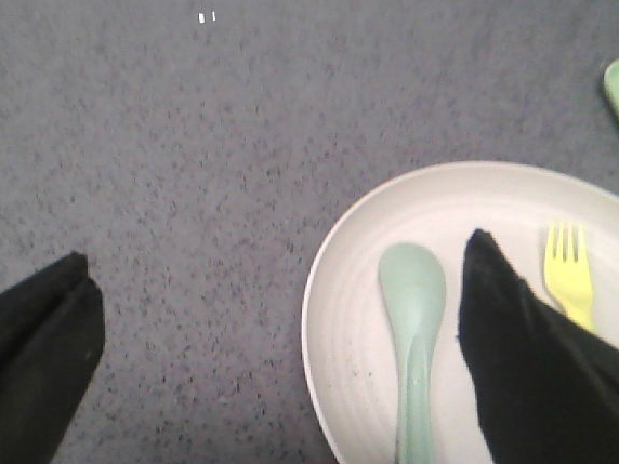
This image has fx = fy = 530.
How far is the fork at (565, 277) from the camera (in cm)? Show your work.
Physical size ≈ 2.6 cm
Opposite edges: (545, 280), (591, 274)
Size in pixels = √((591 − 545)² + (280 − 274)²) = 46 px
Distance from the camera = focal length × physical size ÷ size in pixels = 530 × 2.6 ÷ 46 = 30.0 cm
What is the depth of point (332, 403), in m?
0.25
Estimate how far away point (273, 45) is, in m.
0.45
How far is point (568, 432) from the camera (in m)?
0.07
